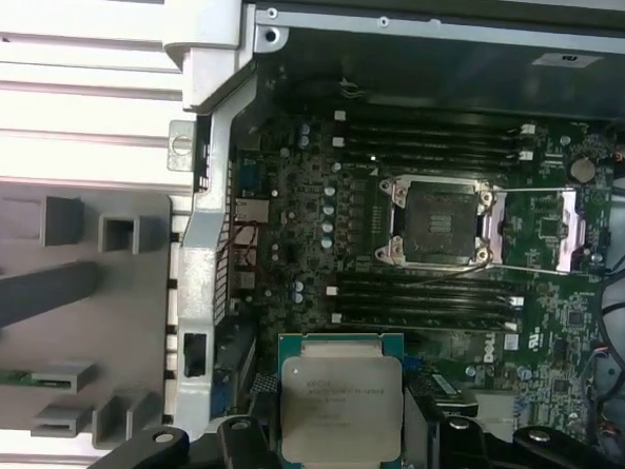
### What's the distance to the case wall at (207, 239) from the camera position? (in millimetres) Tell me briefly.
Approximately 189 mm.

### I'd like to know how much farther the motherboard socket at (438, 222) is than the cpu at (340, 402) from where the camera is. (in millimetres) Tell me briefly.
196 mm more distance.

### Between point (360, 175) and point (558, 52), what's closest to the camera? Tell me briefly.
Closer: point (558, 52)

